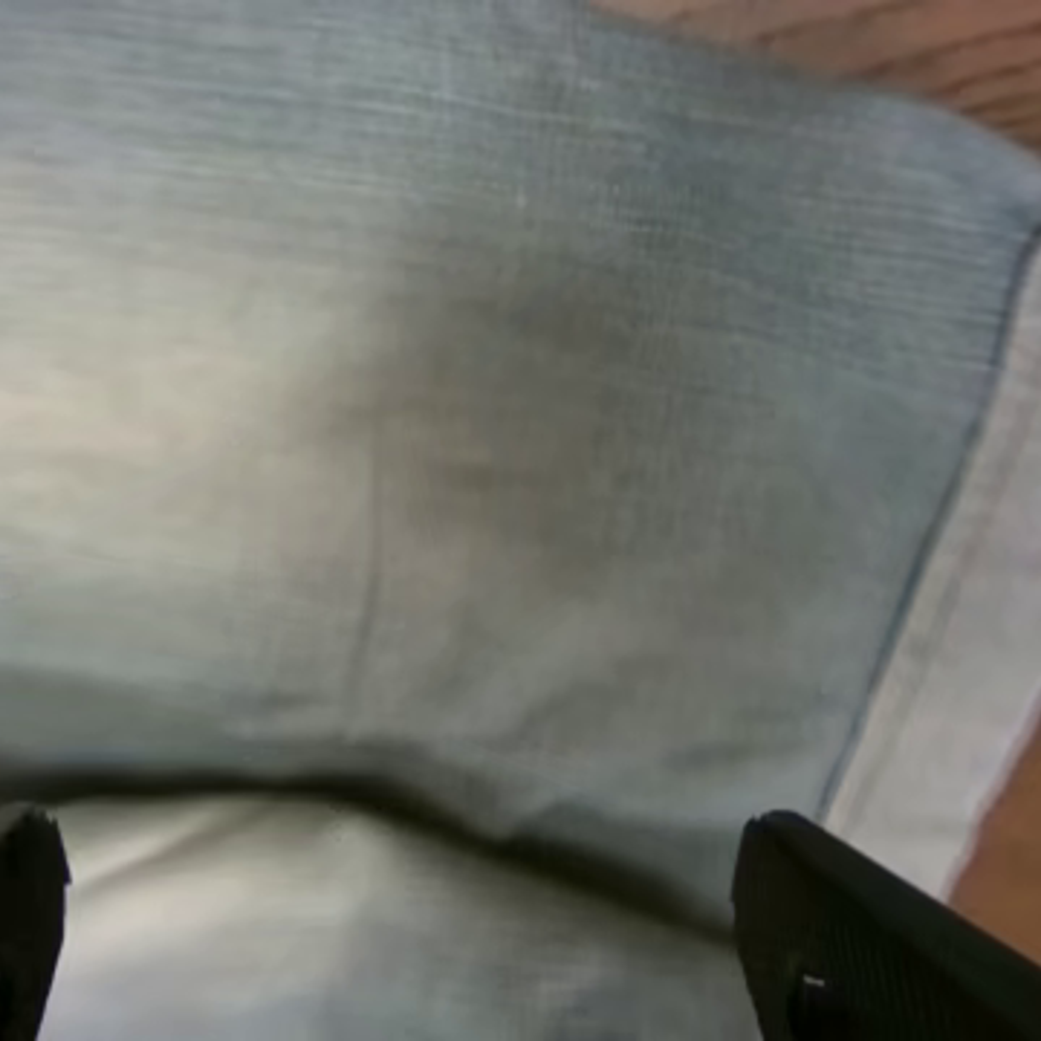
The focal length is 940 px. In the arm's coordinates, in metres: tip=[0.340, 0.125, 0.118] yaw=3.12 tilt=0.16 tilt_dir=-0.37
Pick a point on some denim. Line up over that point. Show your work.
Denim: pixel (293, 391)
Where the gripper would land: (482, 468)
Error right in the image ~ -0.043 m
Error up in the image ~ 0.016 m
Image right, in the arm's axes = (cos(yaw), sin(yaw)) = (cos(3.12), sin(3.12)) = (-1.000, 0.022)
Image up, in the arm's axes = (-sin(yaw), cos(yaw)) = (-0.022, -1.000)
Move = error right * image right + error up * image up = -0.043 * (-1.000, 0.022) + 0.016 * (-0.022, -1.000) = (0.043, -0.017) m
New position = tip + move = (0.340, 0.125) + (0.043, -0.017) = (0.383, 0.108) m
Distance to move = sqrt(0.043**2 + (-0.017)**2) = 0.046 m
Lined up already (within 0.02 m)? 0.046 >= 0.02, so no
